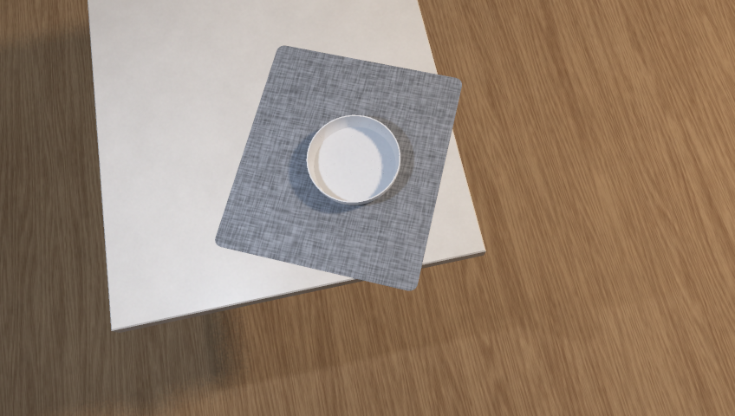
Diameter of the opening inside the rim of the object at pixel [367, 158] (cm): 13.7 centimeters
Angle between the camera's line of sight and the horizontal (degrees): 72°
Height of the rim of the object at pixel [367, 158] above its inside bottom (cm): 2.7 centimeters
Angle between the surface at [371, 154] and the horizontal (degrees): 0°
